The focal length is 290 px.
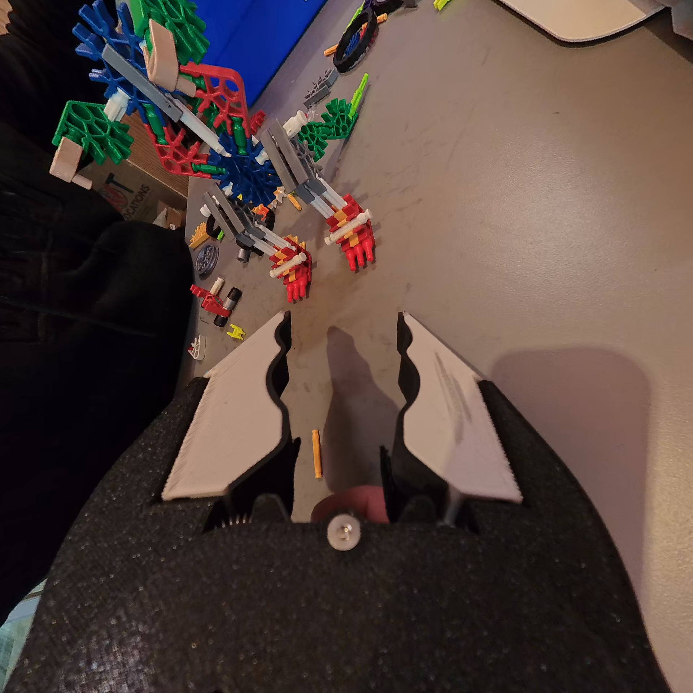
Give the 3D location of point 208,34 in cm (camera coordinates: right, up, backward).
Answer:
(-13.9, 31.5, -29.4)

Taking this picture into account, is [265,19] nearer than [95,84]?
Yes

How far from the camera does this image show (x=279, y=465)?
70mm

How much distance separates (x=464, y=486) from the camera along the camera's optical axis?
0.063 metres

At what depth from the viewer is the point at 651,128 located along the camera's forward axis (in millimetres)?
110

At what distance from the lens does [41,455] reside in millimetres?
204

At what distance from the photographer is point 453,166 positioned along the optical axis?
0.161 metres

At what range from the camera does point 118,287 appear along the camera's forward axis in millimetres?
265

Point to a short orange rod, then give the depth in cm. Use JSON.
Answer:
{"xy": [317, 453], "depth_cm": 16.4}

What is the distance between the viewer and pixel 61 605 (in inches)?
1.80

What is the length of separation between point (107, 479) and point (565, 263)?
0.536 ft

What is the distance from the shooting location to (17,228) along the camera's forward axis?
8.83 inches

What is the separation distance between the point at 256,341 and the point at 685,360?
14.1cm

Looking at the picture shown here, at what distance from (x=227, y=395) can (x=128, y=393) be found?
234mm

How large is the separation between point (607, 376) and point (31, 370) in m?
0.326

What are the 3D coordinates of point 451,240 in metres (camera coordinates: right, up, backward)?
(0.054, 0.055, -0.150)

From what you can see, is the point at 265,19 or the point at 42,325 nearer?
the point at 42,325

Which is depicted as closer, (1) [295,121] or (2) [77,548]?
(2) [77,548]

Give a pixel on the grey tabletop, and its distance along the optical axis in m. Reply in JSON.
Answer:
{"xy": [525, 225], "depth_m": 0.130}
